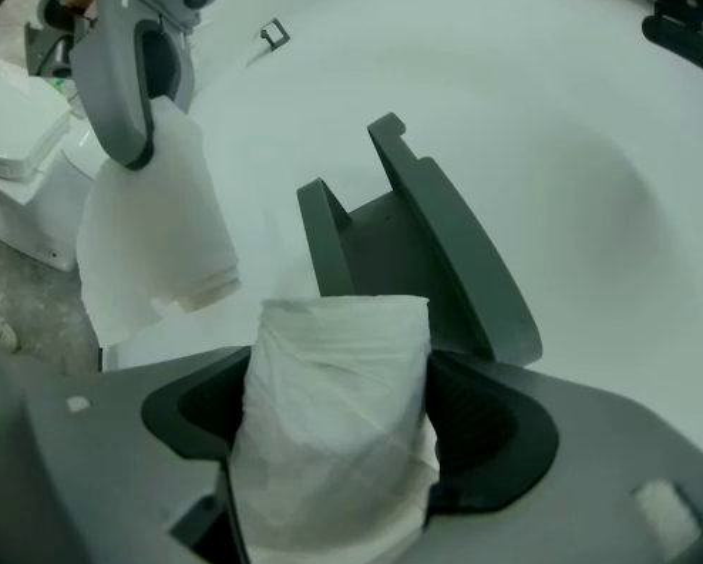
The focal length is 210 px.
Query: Find a toilet paper roll. Give the pixel, then the depth in cm.
Result: (339, 341), 5.2cm
